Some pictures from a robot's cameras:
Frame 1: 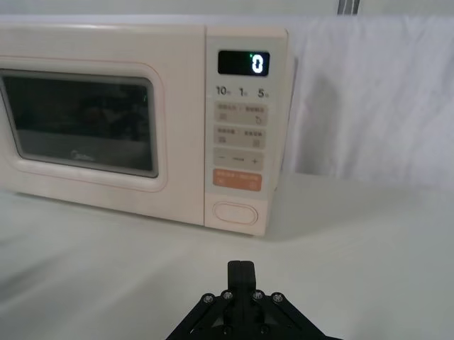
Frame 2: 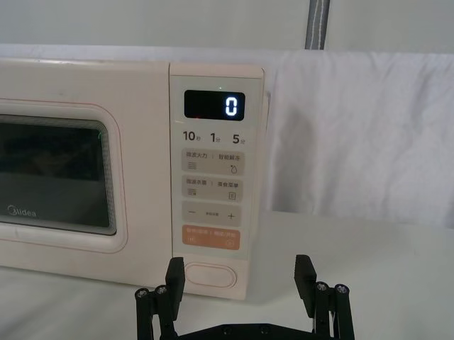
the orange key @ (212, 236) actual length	6 centimeters
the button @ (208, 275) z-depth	29 centimeters
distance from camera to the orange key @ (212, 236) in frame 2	27 centimeters
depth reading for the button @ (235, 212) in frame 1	34 centimeters
